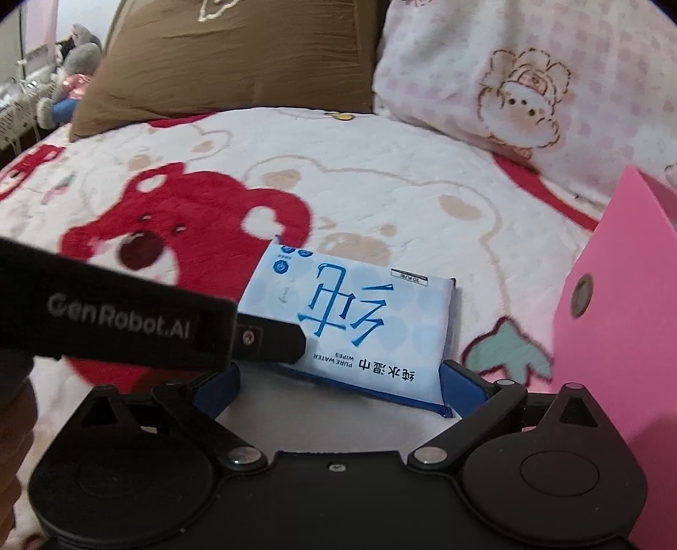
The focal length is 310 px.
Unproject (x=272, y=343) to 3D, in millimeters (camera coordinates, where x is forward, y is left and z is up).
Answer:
(126, 26, -21)

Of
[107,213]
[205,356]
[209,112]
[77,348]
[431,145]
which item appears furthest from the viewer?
[209,112]

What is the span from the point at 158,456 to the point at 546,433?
84 millimetres

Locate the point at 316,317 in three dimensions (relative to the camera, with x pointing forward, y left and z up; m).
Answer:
(0.142, 0.009, -0.011)

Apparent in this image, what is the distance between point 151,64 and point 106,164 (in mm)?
199

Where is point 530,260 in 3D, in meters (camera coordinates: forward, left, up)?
(0.198, -0.141, 0.023)

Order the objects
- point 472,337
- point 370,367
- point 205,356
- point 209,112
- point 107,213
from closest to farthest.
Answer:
1. point 205,356
2. point 370,367
3. point 472,337
4. point 107,213
5. point 209,112

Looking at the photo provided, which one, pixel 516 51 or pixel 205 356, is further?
pixel 516 51

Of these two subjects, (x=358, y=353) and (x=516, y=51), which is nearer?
(x=358, y=353)

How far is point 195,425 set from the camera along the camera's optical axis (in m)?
0.063

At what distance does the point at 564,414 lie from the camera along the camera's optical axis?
64mm

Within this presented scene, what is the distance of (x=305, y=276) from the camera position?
150 mm

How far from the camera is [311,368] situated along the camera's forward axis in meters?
0.141

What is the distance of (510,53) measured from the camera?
220 mm

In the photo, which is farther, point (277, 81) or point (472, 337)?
point (277, 81)

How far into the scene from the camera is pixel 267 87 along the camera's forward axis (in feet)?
1.127

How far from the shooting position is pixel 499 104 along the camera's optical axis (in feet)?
0.839

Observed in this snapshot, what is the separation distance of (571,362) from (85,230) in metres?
0.393

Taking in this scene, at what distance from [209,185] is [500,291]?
0.256 m

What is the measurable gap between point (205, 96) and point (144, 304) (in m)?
0.443

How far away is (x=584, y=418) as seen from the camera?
63 mm

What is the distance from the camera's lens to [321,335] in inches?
5.44

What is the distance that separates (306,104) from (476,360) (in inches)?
14.21
